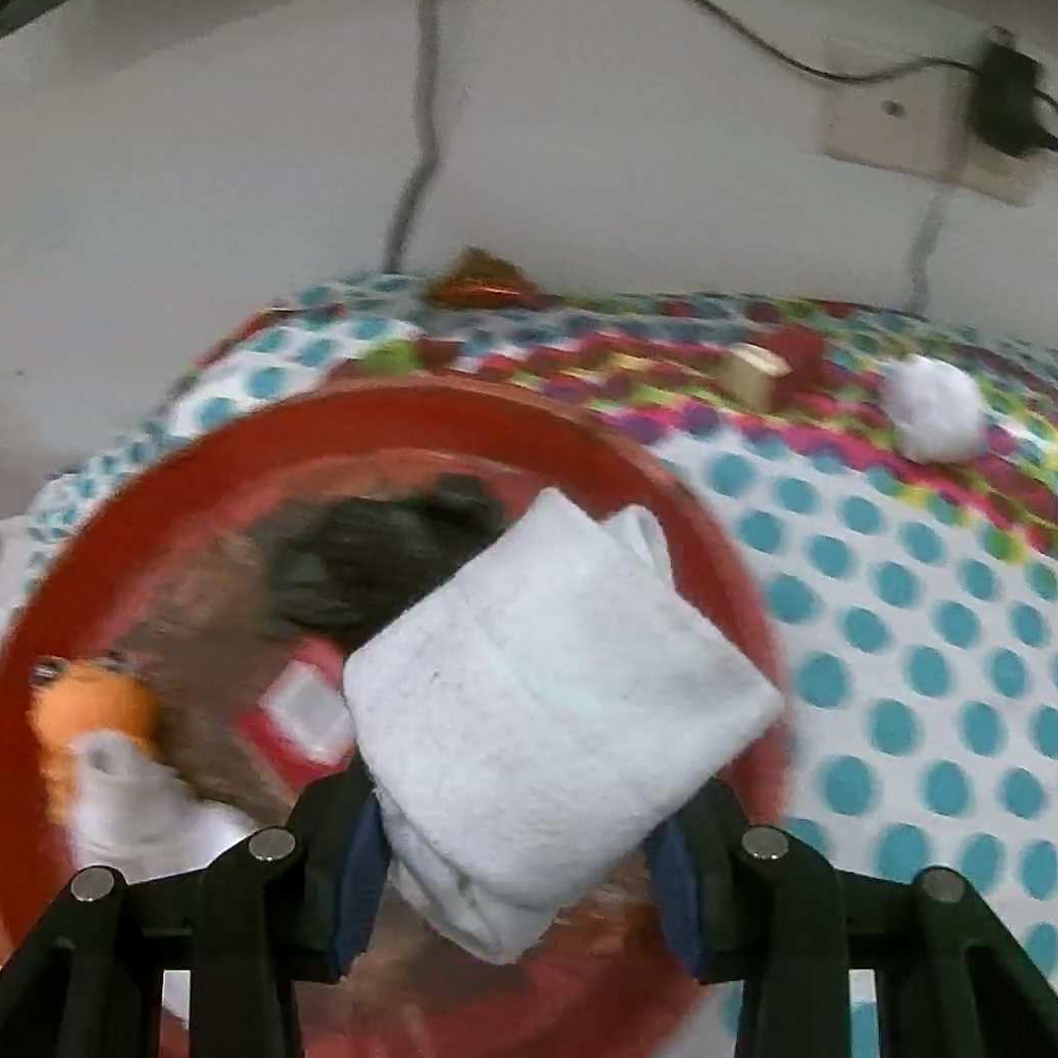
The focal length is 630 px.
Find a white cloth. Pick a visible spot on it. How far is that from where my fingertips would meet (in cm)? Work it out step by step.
Where the fingertips would meet: pixel (517, 729), depth ≈ 13.1 cm
White cloth: pixel (552, 704), depth ≈ 8.4 cm
Forward = object depth - fingertip depth = 8.4 - 13.1 = -4.7 cm
Right of the fingertips ≈ 0.5 cm
Down from the fingertips ≈ -1.6 cm
Straight-line distance = √(forward² + right² + down²) = √((-4.7)² + 0.5² + (-1.6)²) = 5.0 cm
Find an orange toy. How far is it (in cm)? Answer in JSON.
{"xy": [91, 695], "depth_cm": 19.7}
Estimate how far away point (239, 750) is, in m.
0.225
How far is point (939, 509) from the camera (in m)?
0.270
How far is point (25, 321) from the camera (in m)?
0.439
